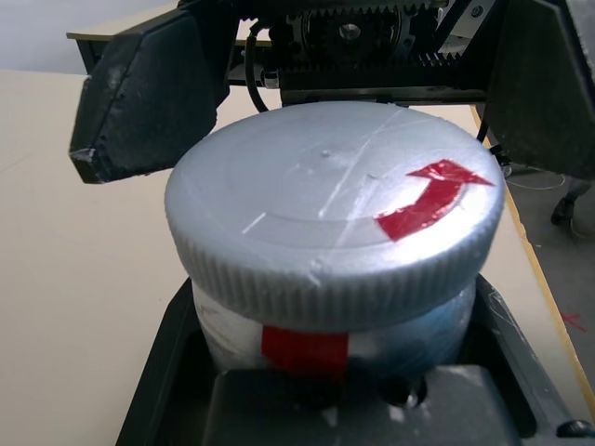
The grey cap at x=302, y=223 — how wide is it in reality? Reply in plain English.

Roughly 5.7 cm.

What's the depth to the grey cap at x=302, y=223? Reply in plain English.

6.0 cm, roughly.

